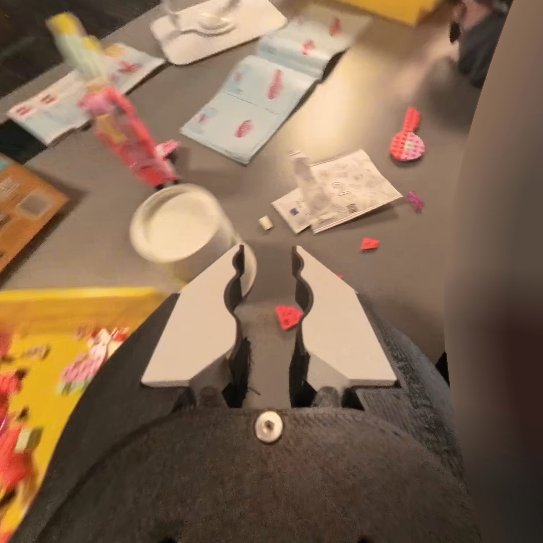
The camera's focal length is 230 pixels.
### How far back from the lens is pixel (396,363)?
about 2.7 in

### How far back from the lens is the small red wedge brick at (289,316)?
about 9.3 in

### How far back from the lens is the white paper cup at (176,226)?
about 6.6 in

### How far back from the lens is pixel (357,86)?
about 13.9 in

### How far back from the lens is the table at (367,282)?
about 9.8 in

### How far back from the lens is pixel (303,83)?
about 13.7 in

